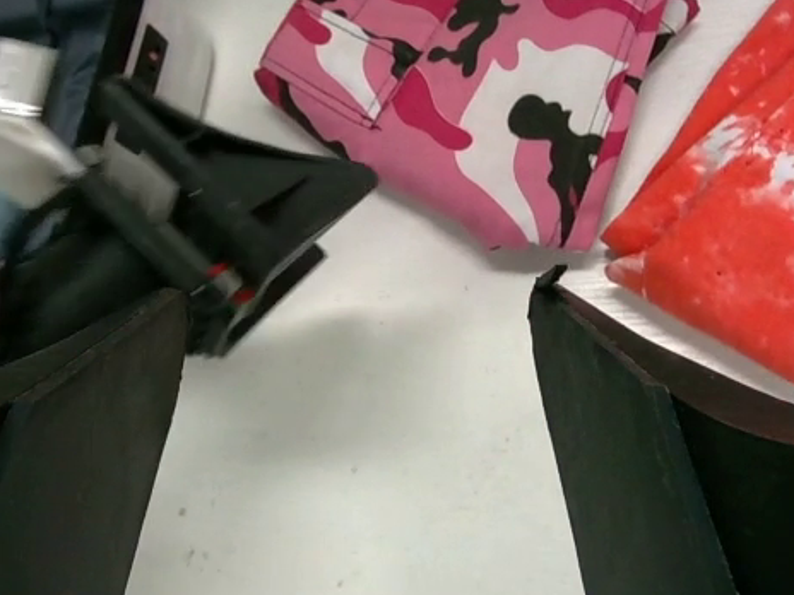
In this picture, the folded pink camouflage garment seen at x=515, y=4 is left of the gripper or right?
right

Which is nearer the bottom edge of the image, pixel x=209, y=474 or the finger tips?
pixel x=209, y=474

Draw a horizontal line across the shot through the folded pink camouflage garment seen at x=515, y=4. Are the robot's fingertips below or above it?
below

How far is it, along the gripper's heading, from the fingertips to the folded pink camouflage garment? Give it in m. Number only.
0.311

